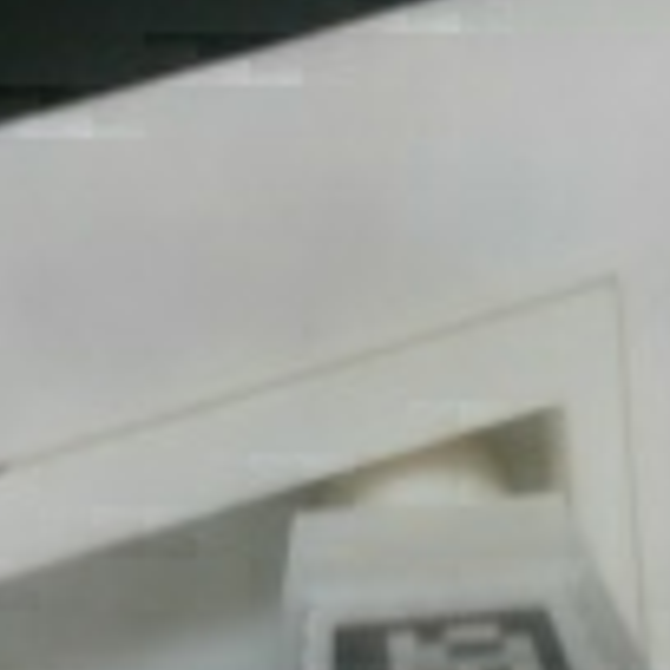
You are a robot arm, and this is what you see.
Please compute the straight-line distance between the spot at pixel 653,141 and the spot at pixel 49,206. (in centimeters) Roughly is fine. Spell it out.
Six centimetres.
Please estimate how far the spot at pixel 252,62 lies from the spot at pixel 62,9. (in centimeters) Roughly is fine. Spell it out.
Four centimetres.
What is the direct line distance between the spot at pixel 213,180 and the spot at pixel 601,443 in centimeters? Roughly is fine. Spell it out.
Four centimetres.
